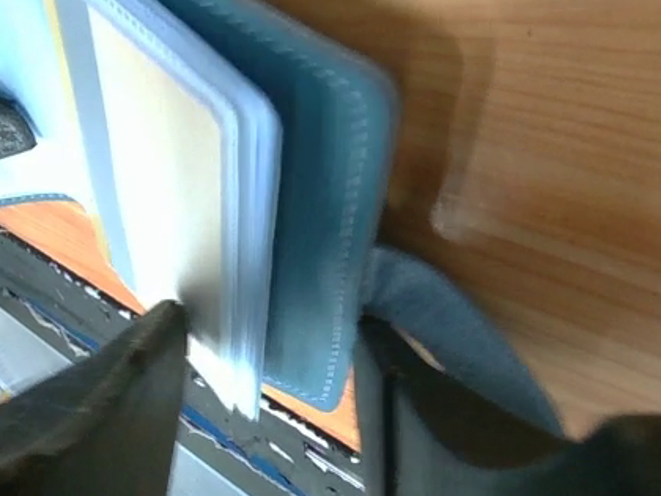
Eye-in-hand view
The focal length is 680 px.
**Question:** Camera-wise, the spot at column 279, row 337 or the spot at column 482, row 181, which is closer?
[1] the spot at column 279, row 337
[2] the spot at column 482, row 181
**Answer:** 2

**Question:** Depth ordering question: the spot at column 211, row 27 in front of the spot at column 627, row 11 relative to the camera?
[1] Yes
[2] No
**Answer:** 2

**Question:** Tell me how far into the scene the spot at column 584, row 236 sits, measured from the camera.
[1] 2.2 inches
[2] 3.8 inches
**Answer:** 2

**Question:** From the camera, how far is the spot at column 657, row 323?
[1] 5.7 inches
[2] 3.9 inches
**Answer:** 2

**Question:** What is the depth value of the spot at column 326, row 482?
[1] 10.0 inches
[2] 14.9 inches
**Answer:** 1

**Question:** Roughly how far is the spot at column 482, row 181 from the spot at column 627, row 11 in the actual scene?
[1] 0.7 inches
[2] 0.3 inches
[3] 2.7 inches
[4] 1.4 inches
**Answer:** 4

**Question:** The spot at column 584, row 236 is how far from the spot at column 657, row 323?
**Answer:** 0.7 inches

